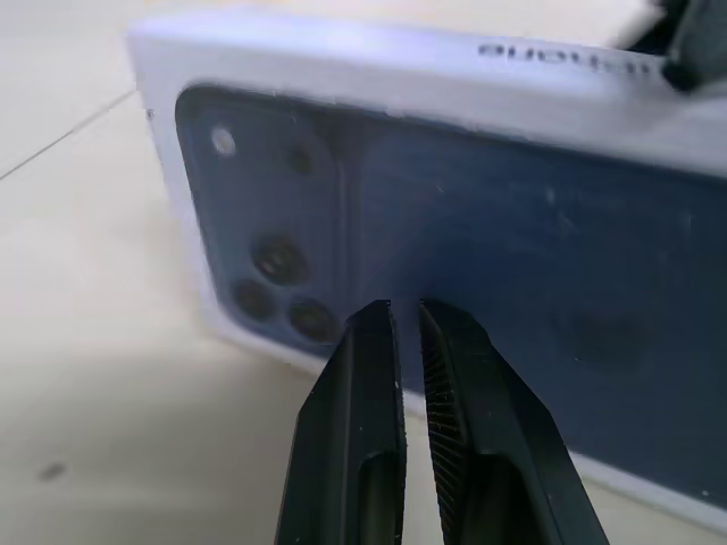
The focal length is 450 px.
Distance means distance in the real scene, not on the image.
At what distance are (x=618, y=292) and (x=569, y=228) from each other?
0.015 metres

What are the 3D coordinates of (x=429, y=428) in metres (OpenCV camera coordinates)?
(0.012, 0.027, 0.079)

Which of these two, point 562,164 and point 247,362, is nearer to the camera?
point 562,164

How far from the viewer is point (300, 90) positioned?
82mm

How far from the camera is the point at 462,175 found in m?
0.078

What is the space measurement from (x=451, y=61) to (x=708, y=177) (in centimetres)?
4.2

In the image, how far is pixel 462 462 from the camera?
61 millimetres

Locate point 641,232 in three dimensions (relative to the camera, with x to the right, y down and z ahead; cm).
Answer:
(4.5, -0.7, 7.1)

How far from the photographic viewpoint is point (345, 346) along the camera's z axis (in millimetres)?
73

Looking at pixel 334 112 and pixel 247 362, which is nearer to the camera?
pixel 334 112

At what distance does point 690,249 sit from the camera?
7.0 centimetres

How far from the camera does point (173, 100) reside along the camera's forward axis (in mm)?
93

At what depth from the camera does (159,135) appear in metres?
0.101

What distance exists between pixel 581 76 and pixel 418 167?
29 mm

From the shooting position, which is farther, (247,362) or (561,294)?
(247,362)

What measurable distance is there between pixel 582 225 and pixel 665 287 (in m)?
0.018

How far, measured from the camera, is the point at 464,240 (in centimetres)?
8.4

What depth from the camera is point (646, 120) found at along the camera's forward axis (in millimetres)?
65

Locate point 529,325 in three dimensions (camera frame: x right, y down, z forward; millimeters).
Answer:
(33, 10, 88)
